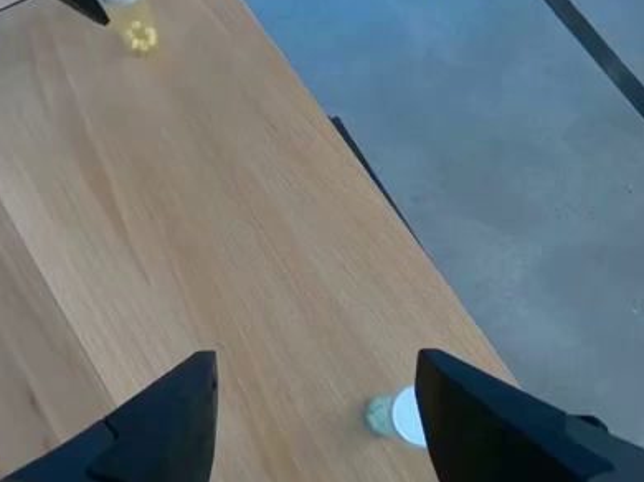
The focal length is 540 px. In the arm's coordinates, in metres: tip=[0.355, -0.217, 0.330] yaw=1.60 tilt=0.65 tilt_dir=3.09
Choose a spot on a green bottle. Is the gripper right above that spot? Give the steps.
Green bottle: pixel (398, 415)
Spot straight below the gripper: (273, 413)
Offset right in the image ≈ 0.052 m
Offset up in the image ≈ -0.003 m
Image right, in the arm's axes = (cos(yaw), sin(yaw)) = (cos(1.60), sin(1.60)) = (-0.029, 1.000)
Image up, in the arm's axes = (-sin(yaw), cos(yaw)) = (-1.000, -0.029)
Move = offset right × image right + offset up × image up = 0.052 × (-0.029, 1.000) + (-0.003) × (-1.000, -0.029) = (0.001, 0.052) m
Goal = tip + move = (0.355, -0.217) + (0.001, 0.052) = (0.356, -0.165) m
Distance to move = √(0.001² + 0.052²) = 0.052 m
Lined up (within 0.02 m)? 0.052 ≥ 0.02, so no
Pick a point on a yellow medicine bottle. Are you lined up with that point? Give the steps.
Yellow medicine bottle: pixel (137, 35)
Spot straight below the gripper: (273, 413)
Offset right in the image ≈ -0.089 m
Offset up in the image ≈ 0.232 m
Image right, in the arm's axes = (cos(yaw), sin(yaw)) = (cos(1.60), sin(1.60)) = (-0.029, 1.000)
Image up, in the arm's axes = (-sin(yaw), cos(yaw)) = (-1.000, -0.029)
Move = offset right × image right + offset up × image up = -0.089 × (-0.029, 1.000) + 0.232 × (-1.000, -0.029) = (-0.229, -0.096) m
Goal = tip + move = (0.355, -0.217) + (-0.229, -0.096) = (0.126, -0.313) m
Distance to move = √((-0.229)² + (-0.096)²) = 0.248 m
Lined up (within 0.02 m)? 0.248 ≥ 0.02, so no
